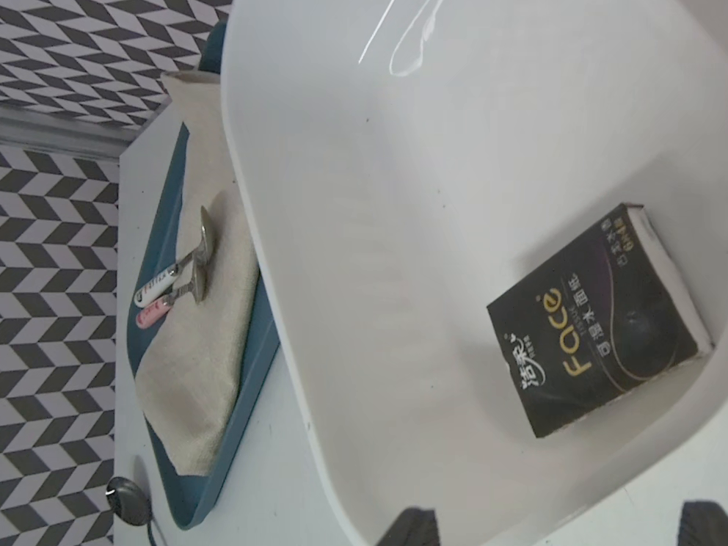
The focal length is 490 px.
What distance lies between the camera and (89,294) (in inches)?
27.91

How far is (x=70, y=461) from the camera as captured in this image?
0.696m

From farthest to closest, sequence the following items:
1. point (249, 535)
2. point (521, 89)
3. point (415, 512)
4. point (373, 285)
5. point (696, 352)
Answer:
point (249, 535) → point (373, 285) → point (521, 89) → point (696, 352) → point (415, 512)

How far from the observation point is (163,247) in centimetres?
50.9

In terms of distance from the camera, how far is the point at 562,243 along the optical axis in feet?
0.533

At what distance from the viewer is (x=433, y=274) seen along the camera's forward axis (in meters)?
0.214

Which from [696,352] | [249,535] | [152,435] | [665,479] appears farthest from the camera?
[152,435]

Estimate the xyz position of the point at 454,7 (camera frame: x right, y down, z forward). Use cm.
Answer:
(4.0, -10.9, 20.8)

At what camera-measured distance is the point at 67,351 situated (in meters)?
0.699

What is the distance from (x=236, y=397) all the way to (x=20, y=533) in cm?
44.0

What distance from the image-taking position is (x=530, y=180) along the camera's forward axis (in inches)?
6.85

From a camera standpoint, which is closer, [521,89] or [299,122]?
[521,89]

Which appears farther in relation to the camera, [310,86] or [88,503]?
[88,503]

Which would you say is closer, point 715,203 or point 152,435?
point 715,203

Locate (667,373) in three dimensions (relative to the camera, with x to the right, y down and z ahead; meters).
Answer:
(0.090, 0.029, 0.130)

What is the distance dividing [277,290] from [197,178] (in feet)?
0.781

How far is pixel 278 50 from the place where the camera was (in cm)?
23.8

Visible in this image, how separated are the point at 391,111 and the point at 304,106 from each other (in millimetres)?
40

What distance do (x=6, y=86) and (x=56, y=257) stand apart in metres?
0.191

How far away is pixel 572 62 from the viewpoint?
0.159 meters

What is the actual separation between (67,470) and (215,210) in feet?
1.480

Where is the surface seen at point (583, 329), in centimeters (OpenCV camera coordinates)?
(6.8, 1.7, 14.2)

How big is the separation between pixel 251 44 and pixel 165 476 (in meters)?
0.349
